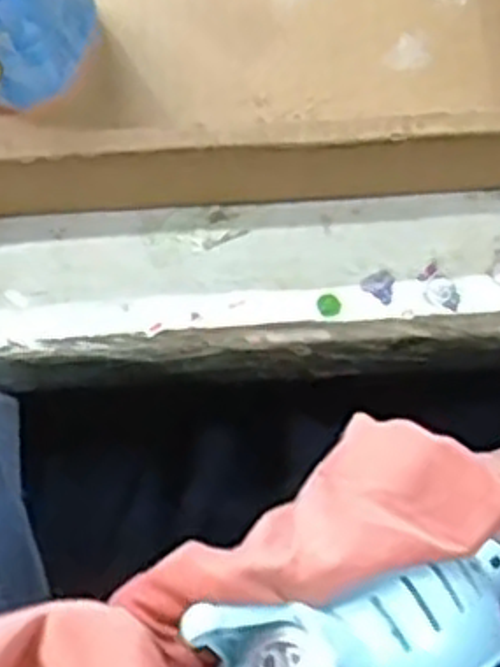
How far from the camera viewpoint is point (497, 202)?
454 millimetres

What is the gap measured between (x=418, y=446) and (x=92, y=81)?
0.269 metres

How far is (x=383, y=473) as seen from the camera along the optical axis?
30.2 cm

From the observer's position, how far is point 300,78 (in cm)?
47.8

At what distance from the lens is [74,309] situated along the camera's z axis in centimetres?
45.6

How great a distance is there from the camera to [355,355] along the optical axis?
45.3cm

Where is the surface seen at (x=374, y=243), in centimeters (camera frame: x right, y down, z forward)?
(5.6, -4.1, 45.7)

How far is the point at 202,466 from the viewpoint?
1.938ft

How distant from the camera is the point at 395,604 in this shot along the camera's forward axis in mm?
292

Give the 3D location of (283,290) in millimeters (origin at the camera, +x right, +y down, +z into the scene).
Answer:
(15, -20, 452)

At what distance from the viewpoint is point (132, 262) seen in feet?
1.512

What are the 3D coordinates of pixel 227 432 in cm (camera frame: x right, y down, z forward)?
(-1.2, 5.5, 58.6)

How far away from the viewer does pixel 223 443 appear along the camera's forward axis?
0.587 metres
